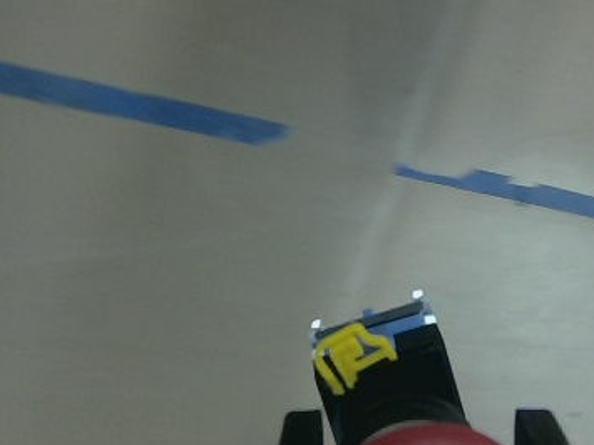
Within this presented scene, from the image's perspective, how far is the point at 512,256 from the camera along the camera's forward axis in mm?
340

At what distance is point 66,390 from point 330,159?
0.421ft

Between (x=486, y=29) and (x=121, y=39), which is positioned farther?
(x=486, y=29)

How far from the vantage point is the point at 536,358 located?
36.3cm

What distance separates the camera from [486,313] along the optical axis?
34.5 cm

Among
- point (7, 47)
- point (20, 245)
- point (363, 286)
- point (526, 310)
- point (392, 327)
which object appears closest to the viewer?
point (392, 327)

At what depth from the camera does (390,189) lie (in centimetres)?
30.9

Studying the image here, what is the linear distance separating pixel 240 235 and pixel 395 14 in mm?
102

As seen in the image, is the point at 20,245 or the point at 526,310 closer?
the point at 20,245

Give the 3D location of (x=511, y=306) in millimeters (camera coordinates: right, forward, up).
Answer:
(97, 349, -38)

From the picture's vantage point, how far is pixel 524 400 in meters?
0.369

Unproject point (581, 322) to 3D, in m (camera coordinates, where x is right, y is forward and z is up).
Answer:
(0.136, 0.365, -0.048)

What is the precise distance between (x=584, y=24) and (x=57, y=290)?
23.2 cm

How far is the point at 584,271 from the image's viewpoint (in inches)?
14.03

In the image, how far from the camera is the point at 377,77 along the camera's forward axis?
29.2cm

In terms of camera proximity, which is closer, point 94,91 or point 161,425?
point 94,91

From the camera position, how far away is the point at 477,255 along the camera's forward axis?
33.4cm

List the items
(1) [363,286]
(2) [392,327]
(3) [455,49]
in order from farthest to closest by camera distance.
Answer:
(1) [363,286] > (3) [455,49] > (2) [392,327]

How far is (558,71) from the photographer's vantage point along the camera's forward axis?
31.7 centimetres

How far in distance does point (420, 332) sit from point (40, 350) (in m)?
0.165

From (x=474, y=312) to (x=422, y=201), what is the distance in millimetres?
62

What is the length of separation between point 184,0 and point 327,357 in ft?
0.481

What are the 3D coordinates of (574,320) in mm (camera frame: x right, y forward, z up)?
(132, 364, -47)
